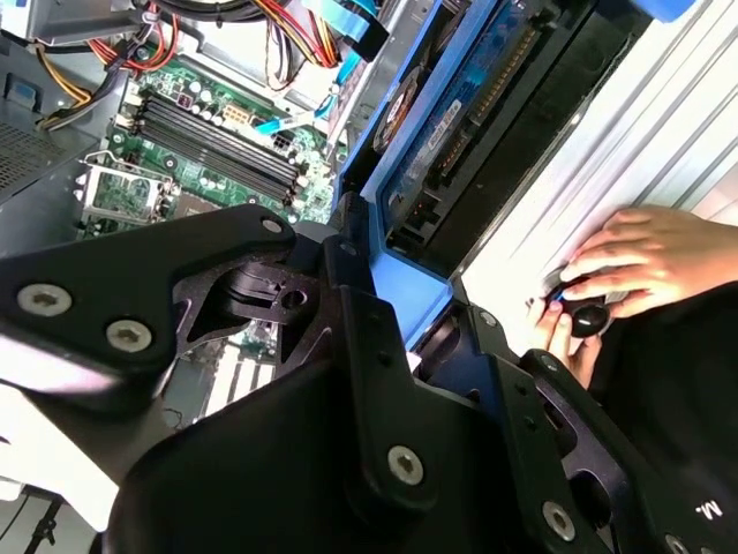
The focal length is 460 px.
- Can you tell me whether point column 126, row 525 or point column 438, row 151 is closer to the camera? Format: JSON
- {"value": "point column 126, row 525"}
- Compare point column 431, row 174 with point column 534, row 230: which one is closer to the camera? Format: JSON
- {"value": "point column 431, row 174"}
- What distance is point column 593, row 491 from the camera at, in millimetres? Format: JSON
- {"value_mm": 100}
